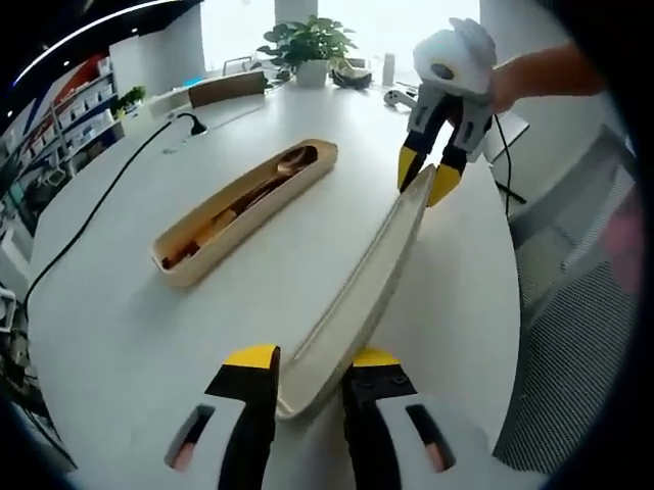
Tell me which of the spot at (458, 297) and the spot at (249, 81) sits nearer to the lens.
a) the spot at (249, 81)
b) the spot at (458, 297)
b
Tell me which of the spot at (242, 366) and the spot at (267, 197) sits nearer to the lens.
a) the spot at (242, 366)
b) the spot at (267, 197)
a
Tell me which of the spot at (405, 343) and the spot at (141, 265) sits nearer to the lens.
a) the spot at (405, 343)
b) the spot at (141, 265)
a
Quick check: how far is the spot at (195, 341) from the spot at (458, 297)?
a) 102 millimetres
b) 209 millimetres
b
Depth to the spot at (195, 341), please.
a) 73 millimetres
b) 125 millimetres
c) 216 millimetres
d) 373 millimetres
b
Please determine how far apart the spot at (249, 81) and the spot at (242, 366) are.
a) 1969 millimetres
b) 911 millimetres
b
